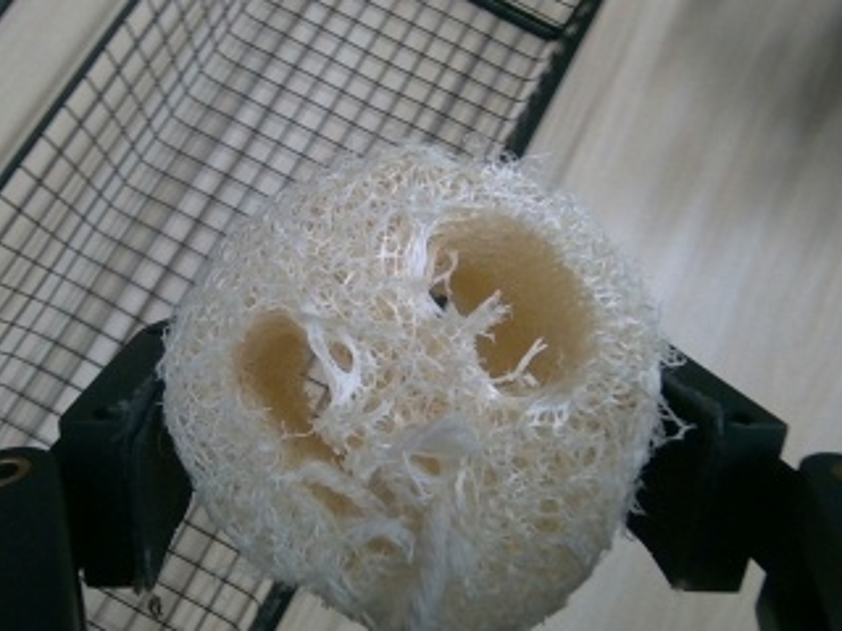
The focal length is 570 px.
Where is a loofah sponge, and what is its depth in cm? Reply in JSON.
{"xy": [411, 364], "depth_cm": 6.6}
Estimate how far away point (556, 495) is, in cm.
6.4
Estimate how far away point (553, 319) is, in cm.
7.3
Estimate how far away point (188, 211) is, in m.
0.266
